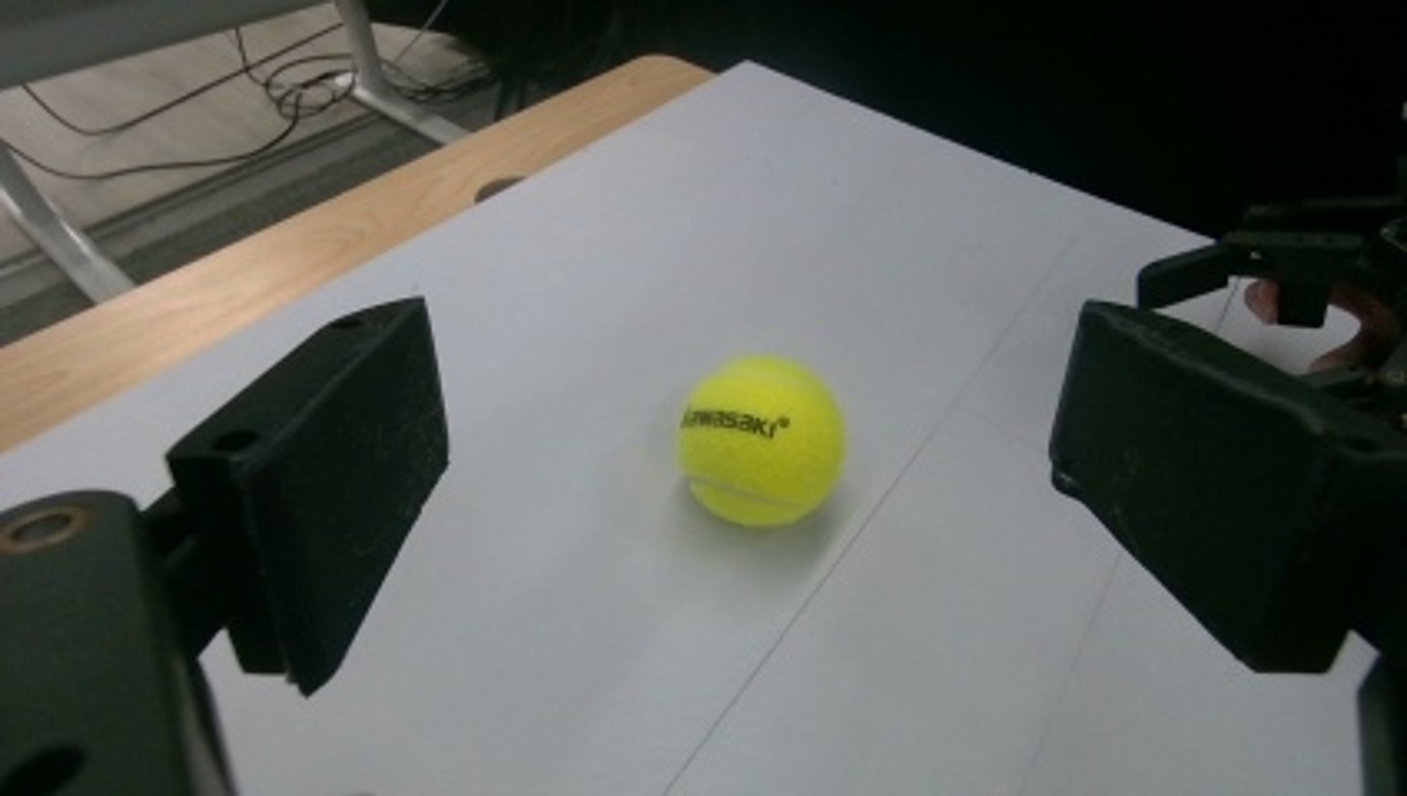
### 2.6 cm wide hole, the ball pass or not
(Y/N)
N

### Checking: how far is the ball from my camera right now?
25.8 cm

